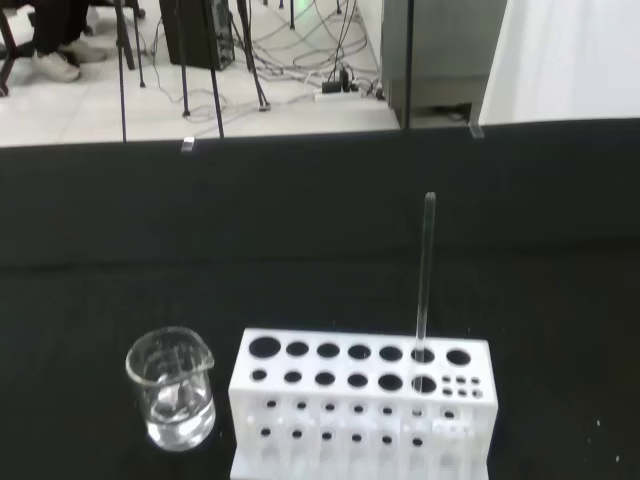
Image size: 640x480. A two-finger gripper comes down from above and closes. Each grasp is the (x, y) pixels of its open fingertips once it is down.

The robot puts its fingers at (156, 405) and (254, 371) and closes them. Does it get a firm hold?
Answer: No

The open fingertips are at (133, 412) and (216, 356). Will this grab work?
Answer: Yes

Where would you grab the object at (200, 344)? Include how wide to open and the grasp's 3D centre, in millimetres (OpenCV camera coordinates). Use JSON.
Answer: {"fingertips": [[121, 391], [219, 359]], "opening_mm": 90, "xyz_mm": [-139, 124, 565]}

